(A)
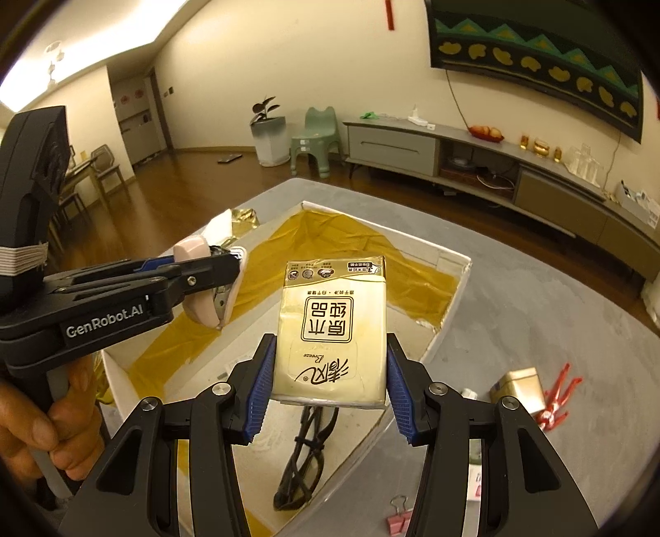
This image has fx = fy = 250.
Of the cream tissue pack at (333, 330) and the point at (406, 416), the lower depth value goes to the point at (406, 416).
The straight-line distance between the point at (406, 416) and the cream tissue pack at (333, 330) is 4.9 cm.
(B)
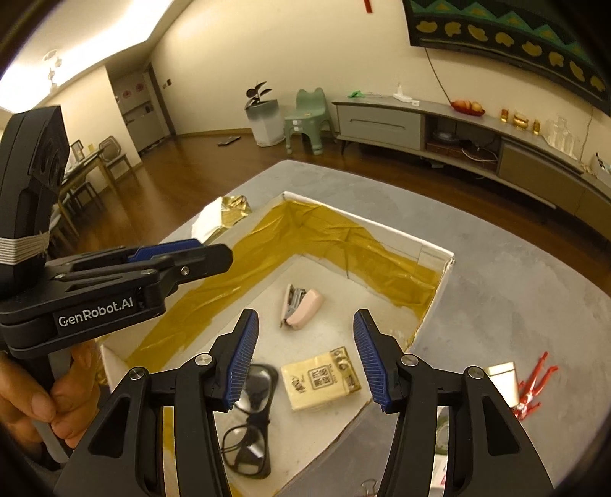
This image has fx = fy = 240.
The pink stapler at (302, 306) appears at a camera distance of 28.9 cm.
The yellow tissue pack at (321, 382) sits 21.4 cm from the camera.
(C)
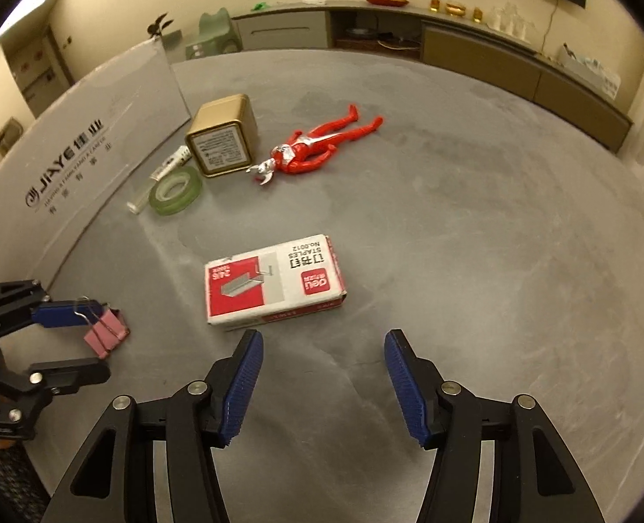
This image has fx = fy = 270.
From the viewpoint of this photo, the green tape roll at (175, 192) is 19.8 cm away.
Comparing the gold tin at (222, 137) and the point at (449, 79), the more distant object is the point at (449, 79).
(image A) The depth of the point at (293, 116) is 204.7 cm.
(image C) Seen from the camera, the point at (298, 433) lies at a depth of 10.9 cm.
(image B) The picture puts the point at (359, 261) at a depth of 28.3 cm.
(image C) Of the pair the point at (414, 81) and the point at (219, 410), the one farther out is the point at (414, 81).
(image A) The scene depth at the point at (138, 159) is 377.0 cm.
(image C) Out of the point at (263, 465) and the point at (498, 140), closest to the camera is the point at (263, 465).
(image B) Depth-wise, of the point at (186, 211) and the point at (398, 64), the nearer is the point at (398, 64).
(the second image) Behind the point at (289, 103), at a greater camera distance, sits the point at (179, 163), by 62.5 cm.
